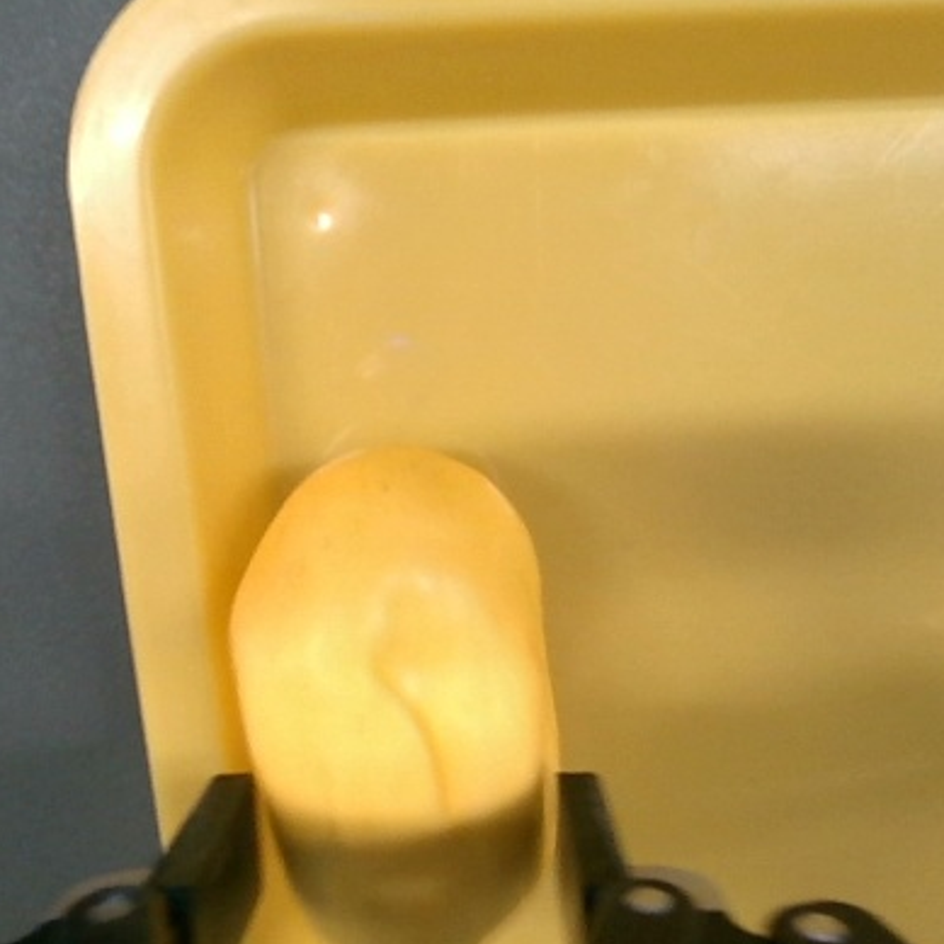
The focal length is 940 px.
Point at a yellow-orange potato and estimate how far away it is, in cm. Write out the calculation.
Location: (391, 656)
Opposite edges: (240, 726), (551, 692)
Span in the image = sqrt((551 - 240)^2 + (726 - 692)^2) = 313 px
Real span: about 5.3 cm
Depth = focal length * real span / span in the image = 940 * 5.3 / 313 = 15.9 cm
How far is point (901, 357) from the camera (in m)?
0.192
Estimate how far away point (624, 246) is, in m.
0.185
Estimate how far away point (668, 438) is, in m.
0.193
